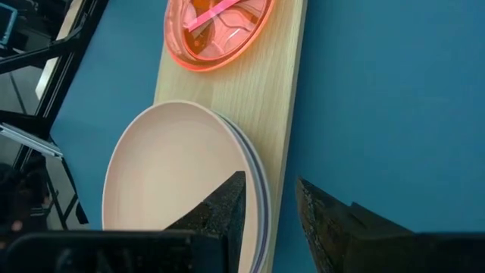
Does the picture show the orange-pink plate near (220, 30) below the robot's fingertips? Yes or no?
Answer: No.
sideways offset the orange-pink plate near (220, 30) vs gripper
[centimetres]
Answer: Probably 3.6 cm to the left.
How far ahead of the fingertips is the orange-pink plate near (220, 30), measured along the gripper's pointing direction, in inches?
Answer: Approx. 7.9 in.
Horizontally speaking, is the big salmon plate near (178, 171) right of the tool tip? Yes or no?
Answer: no
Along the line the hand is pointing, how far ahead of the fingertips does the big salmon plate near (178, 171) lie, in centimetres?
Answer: Approx. 12.8 cm.
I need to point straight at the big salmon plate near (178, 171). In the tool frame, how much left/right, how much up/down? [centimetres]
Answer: Move 7.7 cm to the left and 6.4 cm down.
